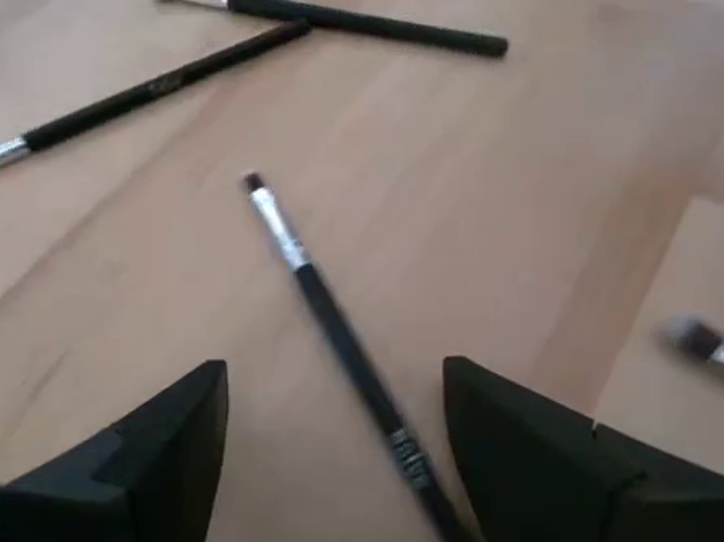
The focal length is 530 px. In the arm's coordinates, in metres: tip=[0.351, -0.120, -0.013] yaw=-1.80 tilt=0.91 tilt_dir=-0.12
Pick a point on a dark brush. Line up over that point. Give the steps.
Dark brush: pixel (334, 324)
Spot straight below the gripper: (339, 387)
Offset right in the image ≈ 0.000 m
Offset up in the image ≈ 0.012 m
Image right, in the arm's axes = (cos(yaw), sin(yaw)) = (cos(-1.80), sin(-1.80)) = (-0.227, -0.974)
Image up, in the arm's axes = (-sin(yaw), cos(yaw)) = (0.974, -0.227)
Move = offset right · image right + offset up · image up = 0.000 · (-0.227, -0.974) + 0.012 · (0.974, -0.227) = (0.012, -0.003) m
New position = tip + move = (0.351, -0.120) + (0.012, -0.003) = (0.363, -0.123) m
Distance to move = √(0.012² + (-0.003)²) = 0.012 m
Lined up to begin with (within 0.02 m)? 0.012 < 0.02, so yes
